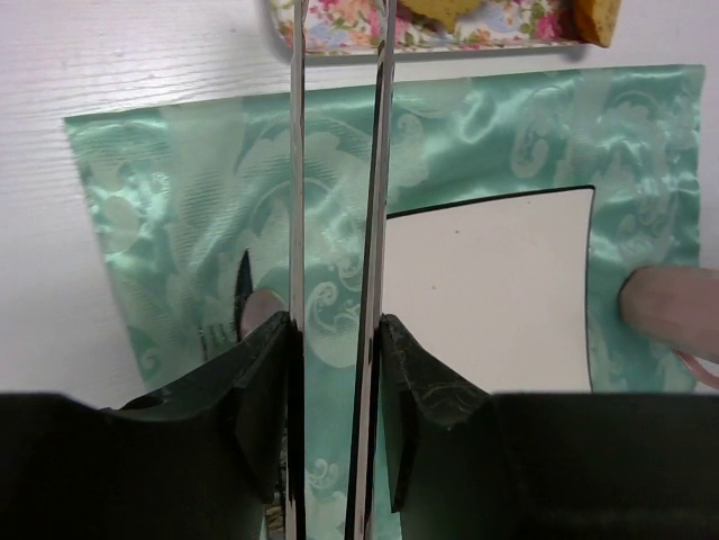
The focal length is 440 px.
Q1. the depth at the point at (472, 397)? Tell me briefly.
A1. In camera coordinates, the point at (472, 397) has a depth of 3.1in.

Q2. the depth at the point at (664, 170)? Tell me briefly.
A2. In camera coordinates, the point at (664, 170) has a depth of 17.3in.

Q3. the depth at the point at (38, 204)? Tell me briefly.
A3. In camera coordinates, the point at (38, 204) has a depth of 9.7in.

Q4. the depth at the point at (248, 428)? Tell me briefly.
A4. In camera coordinates, the point at (248, 428) has a depth of 3.6in.

